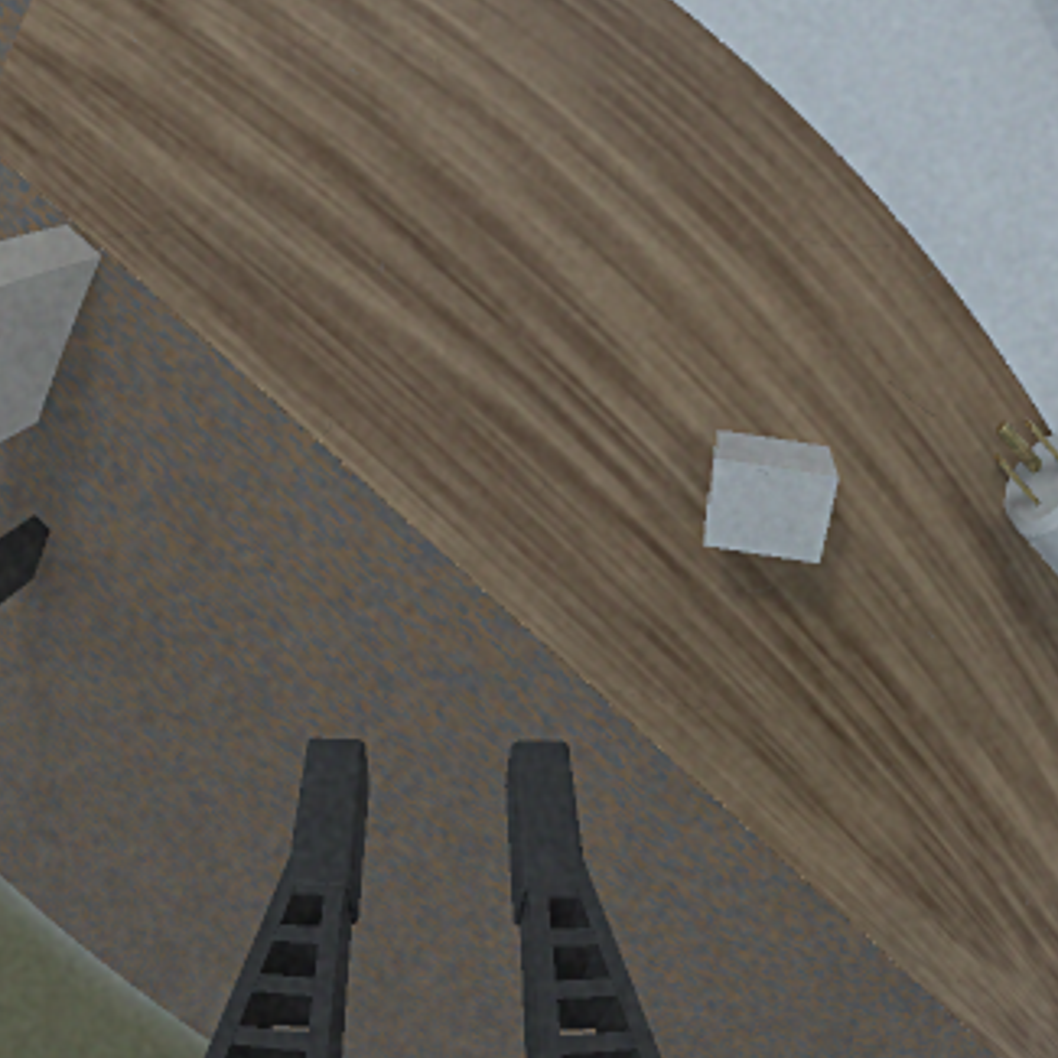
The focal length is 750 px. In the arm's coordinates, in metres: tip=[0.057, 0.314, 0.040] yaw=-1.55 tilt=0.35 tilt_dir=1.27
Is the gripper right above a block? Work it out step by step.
Block: at (769, 496)
Spot straight below the gripper: (585, 457)
Offset right in the image ≈ 0.054 m
Offset up in the image ≈ 0.007 m, after correcting for the viewing angle (in raw pixels, the point is below the landing spot)
Image right, in the arm's axes = (cos(yaw), sin(yaw)) = (cos(-1.55), sin(-1.55)) = (0.021, -1.000)
Image up, in the arm's axes = (-sin(yaw), cos(yaw)) = (1.000, 0.021)
Move = offset right * image right + offset up * image up = 0.054 * (0.021, -1.000) + 0.007 * (1.000, 0.021) = (0.008, -0.054) m
Goal = tip + move = (0.057, 0.314) + (0.008, -0.054) = (0.065, 0.260) m
Length of the move = sqrt(0.008^2 + (-0.054)^2) = 0.055 m
Lined up (within 0.02 m)? 0.055 >= 0.02, so no
